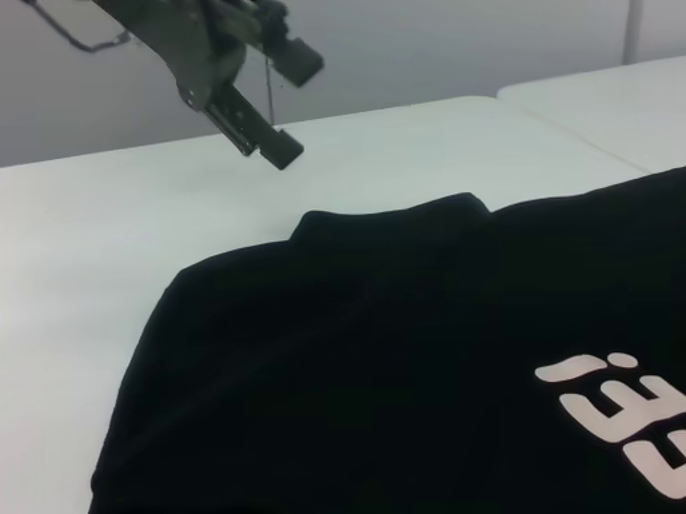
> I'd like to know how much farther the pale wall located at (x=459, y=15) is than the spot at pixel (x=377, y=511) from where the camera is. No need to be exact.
21 inches
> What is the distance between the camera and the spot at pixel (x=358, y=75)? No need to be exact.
34 inches
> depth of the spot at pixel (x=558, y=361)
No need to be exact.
16 inches
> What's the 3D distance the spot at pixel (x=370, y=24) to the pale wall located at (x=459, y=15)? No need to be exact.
4 inches
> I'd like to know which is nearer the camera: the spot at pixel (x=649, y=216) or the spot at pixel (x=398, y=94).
the spot at pixel (x=649, y=216)
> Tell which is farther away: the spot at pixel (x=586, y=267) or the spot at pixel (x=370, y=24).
the spot at pixel (x=370, y=24)
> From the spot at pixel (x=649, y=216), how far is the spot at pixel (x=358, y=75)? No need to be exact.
16 inches
